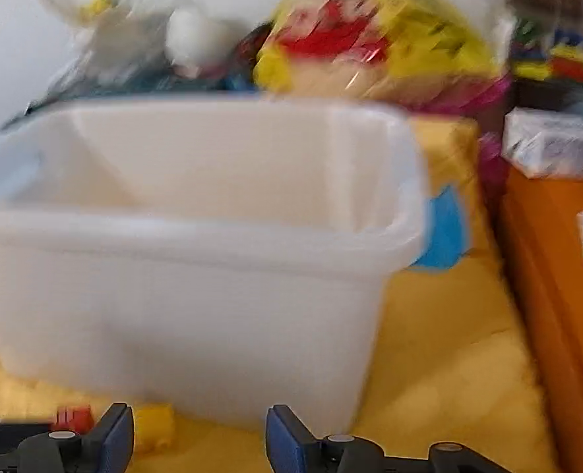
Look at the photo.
**Depth check: which is nearer the camera, pixel [126, 286] or pixel [499, 157]?**
Going with pixel [126, 286].

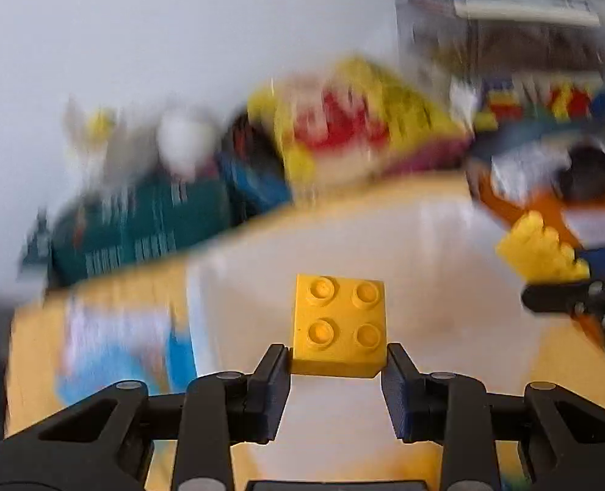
**Depth check: which is nearer the camera, pixel [471, 290] or pixel [30, 28]?**
Going with pixel [471, 290].

